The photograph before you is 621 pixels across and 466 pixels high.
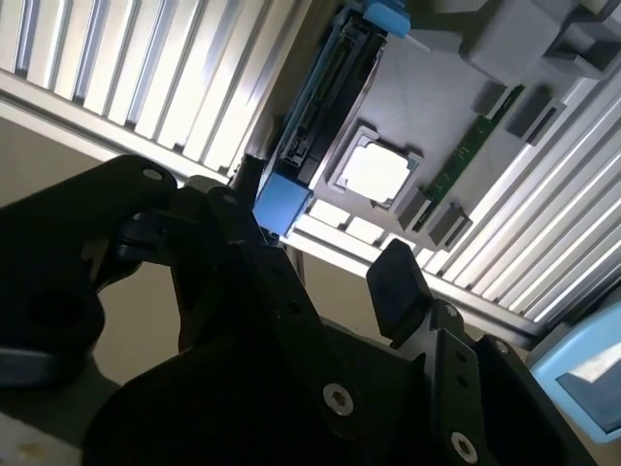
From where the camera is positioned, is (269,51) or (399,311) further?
(269,51)

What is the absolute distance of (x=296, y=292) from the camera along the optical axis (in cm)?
8.5

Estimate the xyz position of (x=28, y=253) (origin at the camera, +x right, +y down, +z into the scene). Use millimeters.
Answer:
(-47, 4, 64)

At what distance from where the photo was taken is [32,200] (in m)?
0.074

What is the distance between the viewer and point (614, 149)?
1.063ft

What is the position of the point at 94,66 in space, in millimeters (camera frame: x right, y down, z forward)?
(-165, -127, 293)

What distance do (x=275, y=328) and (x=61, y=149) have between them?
0.339 meters

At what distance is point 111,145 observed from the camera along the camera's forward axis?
1.078ft

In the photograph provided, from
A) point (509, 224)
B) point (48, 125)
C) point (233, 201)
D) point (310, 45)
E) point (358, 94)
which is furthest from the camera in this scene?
point (509, 224)

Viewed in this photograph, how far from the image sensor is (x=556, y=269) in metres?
0.392

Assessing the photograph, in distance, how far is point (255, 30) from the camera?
27.9 cm

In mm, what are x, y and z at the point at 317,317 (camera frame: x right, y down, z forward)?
(2, 18, 81)

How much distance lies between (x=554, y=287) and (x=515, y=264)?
0.195ft

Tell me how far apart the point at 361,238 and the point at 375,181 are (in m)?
0.071

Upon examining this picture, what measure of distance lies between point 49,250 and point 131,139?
0.287 metres

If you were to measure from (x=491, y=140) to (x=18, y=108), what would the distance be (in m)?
0.388

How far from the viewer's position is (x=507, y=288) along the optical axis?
40.7cm

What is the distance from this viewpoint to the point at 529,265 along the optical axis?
15.35 inches

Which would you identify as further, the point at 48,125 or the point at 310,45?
the point at 48,125

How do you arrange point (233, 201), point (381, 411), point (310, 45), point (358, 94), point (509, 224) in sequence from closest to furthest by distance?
point (381, 411)
point (233, 201)
point (358, 94)
point (310, 45)
point (509, 224)

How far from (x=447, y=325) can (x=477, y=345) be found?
0.039 feet

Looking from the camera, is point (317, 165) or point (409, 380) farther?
point (317, 165)

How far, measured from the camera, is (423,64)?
285 millimetres
